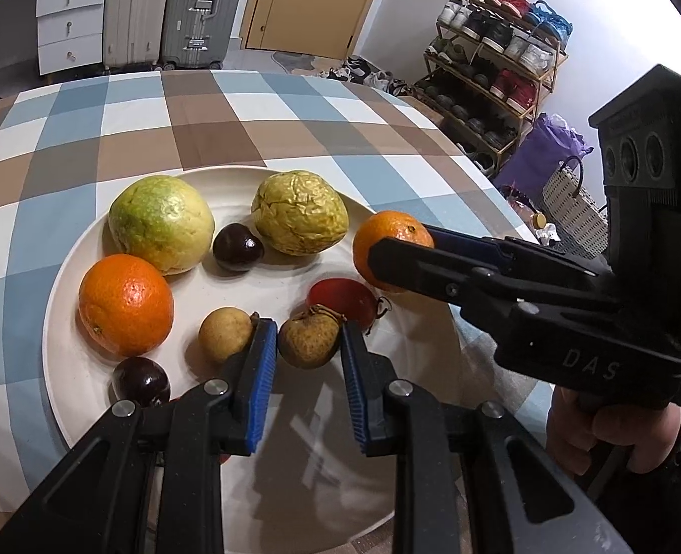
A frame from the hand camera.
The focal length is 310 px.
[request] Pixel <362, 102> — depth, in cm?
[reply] Roughly 37.8 cm.
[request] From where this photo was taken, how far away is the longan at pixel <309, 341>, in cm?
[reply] Roughly 11.8 cm.
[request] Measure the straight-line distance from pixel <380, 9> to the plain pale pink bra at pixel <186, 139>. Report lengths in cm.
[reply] Plain pale pink bra not visible.
